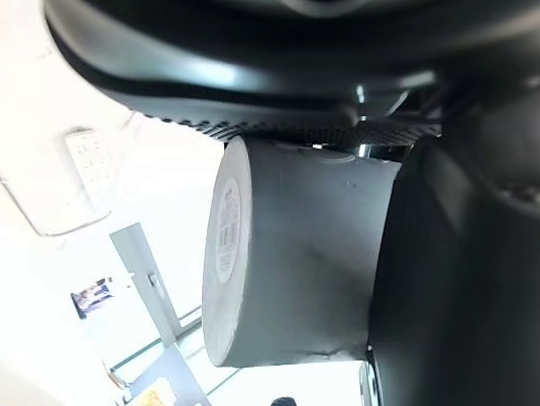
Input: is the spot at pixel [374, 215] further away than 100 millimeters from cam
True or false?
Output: false
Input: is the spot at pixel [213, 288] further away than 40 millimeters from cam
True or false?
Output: true
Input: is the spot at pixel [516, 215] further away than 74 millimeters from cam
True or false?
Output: false
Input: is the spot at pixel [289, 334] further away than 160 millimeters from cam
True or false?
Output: false
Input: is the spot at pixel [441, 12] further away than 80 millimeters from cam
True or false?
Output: false
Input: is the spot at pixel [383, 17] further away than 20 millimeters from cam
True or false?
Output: true
